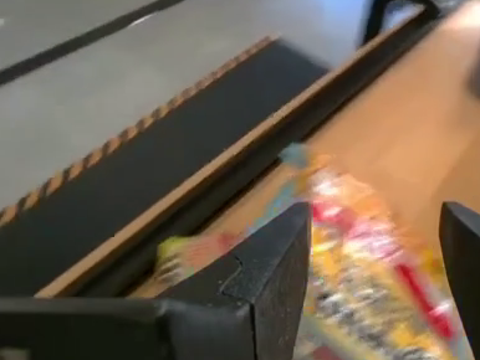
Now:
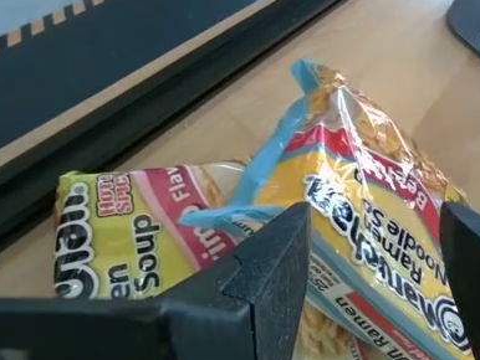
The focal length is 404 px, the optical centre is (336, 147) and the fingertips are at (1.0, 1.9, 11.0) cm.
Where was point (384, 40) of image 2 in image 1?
[410, 110]
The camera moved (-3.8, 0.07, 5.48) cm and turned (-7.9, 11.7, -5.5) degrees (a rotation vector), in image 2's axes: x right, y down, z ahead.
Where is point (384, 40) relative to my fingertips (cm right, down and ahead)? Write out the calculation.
Same point in image 1: (410, 110)
Lens distortion: small
With the camera's turn undone = (410, 110) rotated by (7.9, -11.7, 5.5) degrees = (333, 57)
Parallax in x = 333 - 384 = -51 px
Pixels from centre = 333 - 336 = -3 px
Depth = (focal length × move right - pixels from centre × move ahead) / parallax = (404 × (-3.8) - (-3) × 5.48) / (-51) = (-1535.2 - (-16.44)) / (-51) = -1518.76 / (-51) = 29.8 cm
Right of the camera = (x - centre x) × depth / focal length = (384 - 336) × 29.8 / 404 = 3.5 cm
Down from the camera = (y - centre y) × depth / focal length = (40 - 147) × 29.8 / 404 = -7.9 cm
Offset = (right, down, depth) - fingertips = (3.5, -7.9, 29.8) - (1.0, 1.9, 11.0) = (2.5, -9.8, 18.8) cm
Between the fingers? no
